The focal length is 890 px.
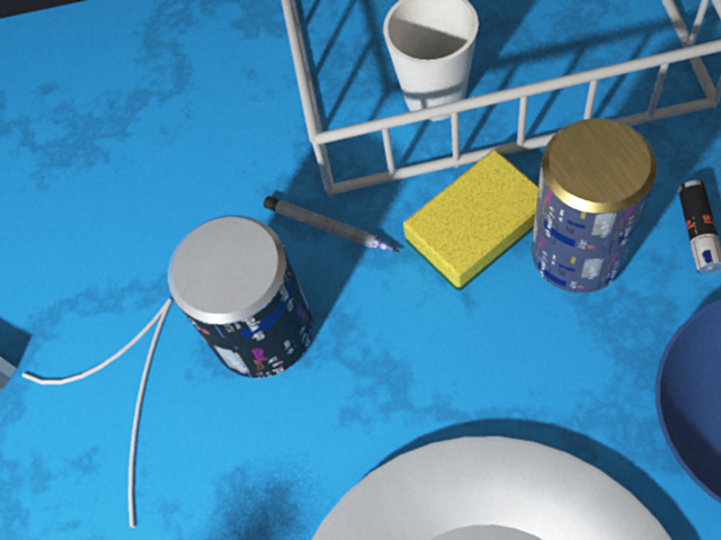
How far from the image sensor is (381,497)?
1.856 feet

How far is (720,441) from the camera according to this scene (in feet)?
1.862

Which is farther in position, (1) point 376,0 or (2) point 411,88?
(1) point 376,0

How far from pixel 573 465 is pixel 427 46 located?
0.334 metres

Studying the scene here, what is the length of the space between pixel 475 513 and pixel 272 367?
16.4 centimetres

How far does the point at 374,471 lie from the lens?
0.570m

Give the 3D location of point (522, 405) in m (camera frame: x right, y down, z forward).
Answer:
(0.107, 0.090, 0.596)

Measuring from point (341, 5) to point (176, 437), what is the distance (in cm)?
39.0

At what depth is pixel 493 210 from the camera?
2.065ft

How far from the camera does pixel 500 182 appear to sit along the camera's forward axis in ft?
2.095

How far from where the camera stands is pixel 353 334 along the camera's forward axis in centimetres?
63.2

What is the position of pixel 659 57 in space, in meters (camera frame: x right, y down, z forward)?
(0.202, -0.144, 0.610)

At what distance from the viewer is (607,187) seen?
521 mm

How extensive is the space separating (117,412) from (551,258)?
1.045ft

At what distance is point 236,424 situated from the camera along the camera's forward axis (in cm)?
61.3
